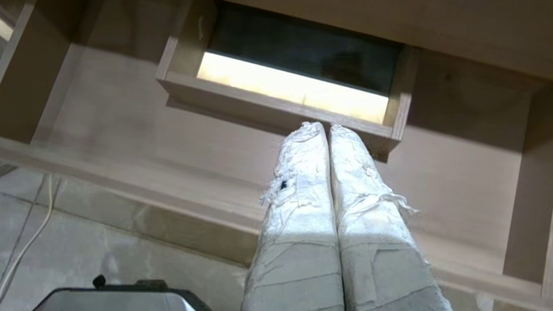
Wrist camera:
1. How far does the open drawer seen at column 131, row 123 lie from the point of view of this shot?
76.9 centimeters
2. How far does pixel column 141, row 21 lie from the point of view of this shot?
80.8 centimeters
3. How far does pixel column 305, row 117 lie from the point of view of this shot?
64.5 centimeters
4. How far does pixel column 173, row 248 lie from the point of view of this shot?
95.6 centimeters
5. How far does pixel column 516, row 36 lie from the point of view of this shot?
50.2 centimeters
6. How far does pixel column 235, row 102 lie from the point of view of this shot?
67.2 centimeters
